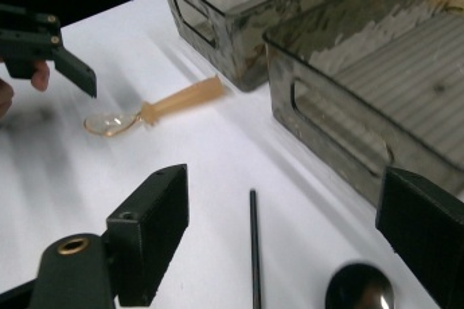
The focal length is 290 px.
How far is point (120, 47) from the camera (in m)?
0.360
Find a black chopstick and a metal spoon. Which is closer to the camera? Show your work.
Black chopstick: pixel (253, 255), depth ≈ 18.7 cm
Metal spoon: pixel (361, 296), depth ≈ 15.1 cm
Compare the depths: 15.1 < 18.7
Answer: metal spoon
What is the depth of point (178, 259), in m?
0.193
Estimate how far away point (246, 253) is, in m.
0.190
